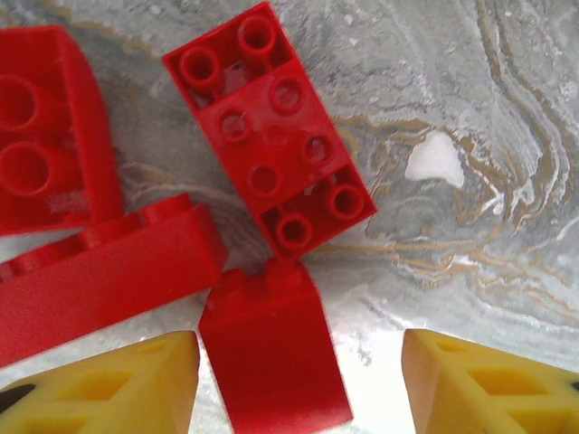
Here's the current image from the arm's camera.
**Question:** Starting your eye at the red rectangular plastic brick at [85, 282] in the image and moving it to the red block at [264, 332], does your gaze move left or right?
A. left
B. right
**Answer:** B

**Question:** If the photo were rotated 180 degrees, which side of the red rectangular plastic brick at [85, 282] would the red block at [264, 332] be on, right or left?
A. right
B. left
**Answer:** B

